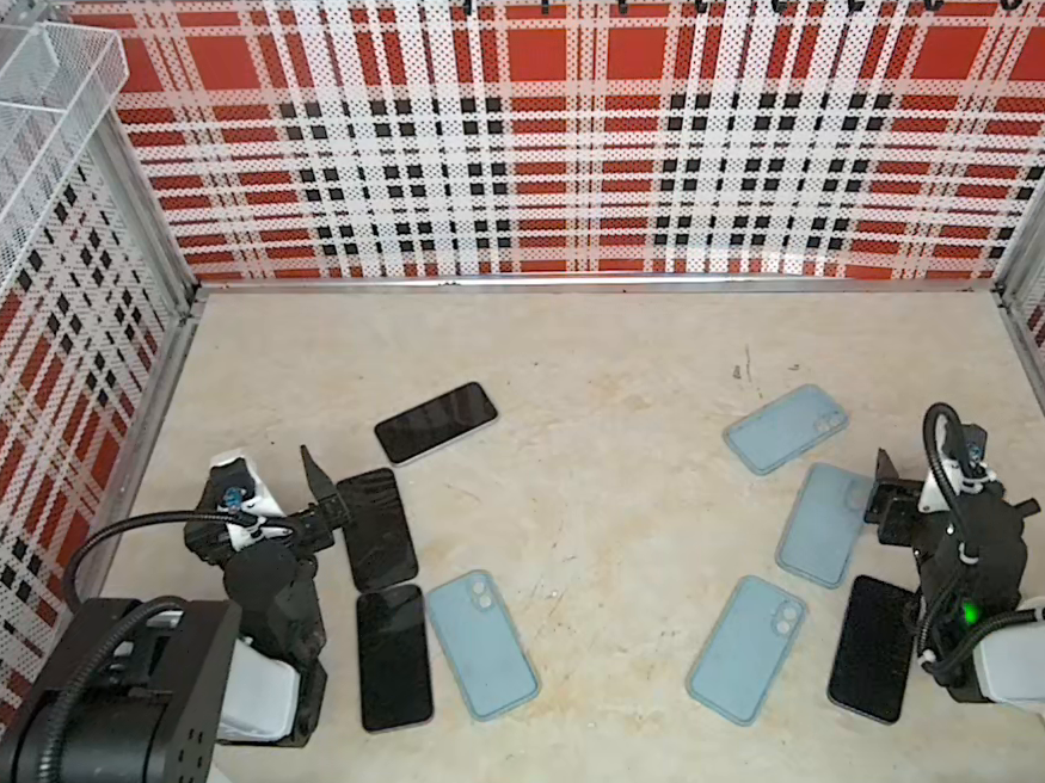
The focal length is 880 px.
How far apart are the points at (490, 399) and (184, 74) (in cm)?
52.4
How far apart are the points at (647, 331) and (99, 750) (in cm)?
86.6
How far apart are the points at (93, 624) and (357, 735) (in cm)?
40.0
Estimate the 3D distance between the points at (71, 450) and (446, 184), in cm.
55.6
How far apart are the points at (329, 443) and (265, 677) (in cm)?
45.1
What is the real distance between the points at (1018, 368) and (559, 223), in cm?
63.8
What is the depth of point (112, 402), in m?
1.110
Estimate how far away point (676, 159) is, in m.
1.138
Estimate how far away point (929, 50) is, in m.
1.010
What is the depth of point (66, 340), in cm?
100.3
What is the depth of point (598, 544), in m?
0.981
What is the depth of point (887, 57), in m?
1.014
